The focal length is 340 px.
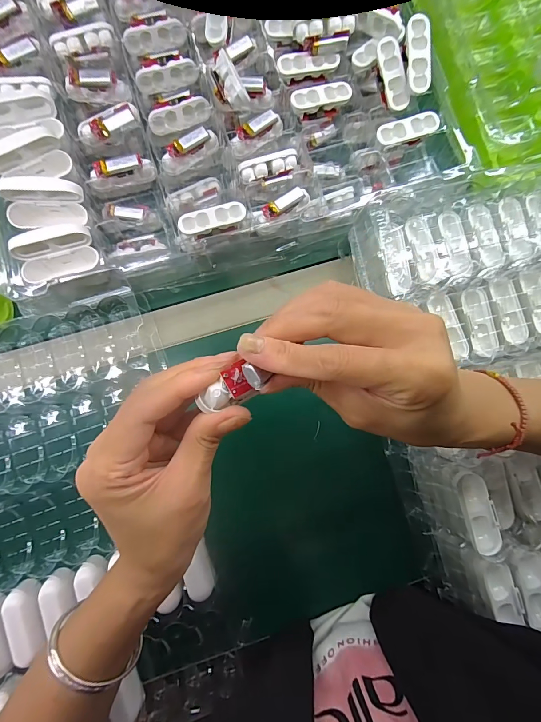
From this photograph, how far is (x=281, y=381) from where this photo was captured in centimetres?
17.0

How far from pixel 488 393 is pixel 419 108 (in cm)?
32.3

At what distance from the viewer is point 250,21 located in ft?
1.16

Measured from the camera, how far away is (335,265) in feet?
1.20

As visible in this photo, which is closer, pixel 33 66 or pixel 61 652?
pixel 61 652

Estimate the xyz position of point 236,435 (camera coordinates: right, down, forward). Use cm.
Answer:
(-3.4, 7.5, 34.2)

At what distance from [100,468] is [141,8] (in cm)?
46.4

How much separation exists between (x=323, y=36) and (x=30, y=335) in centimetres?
41.3

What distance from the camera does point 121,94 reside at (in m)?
0.34

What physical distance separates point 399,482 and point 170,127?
0.43 metres

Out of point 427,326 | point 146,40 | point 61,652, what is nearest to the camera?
point 427,326

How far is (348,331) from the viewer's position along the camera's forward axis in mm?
156

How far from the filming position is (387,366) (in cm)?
14.4

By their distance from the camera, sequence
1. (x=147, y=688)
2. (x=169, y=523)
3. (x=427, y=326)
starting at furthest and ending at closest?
(x=147, y=688) → (x=169, y=523) → (x=427, y=326)

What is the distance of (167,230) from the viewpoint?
0.35 metres

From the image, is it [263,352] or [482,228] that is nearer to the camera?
[263,352]

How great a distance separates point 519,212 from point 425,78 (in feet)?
0.51

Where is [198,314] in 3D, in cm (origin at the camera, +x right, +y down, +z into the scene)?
(-7.7, -4.9, 35.8)

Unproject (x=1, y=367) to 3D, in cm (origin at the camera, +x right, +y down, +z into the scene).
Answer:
(-26.6, 0.7, 33.3)

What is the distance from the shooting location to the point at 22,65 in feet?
1.08

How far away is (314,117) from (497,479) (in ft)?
1.30

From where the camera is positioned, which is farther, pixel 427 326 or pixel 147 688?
pixel 147 688

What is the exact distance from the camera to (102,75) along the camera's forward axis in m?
0.32
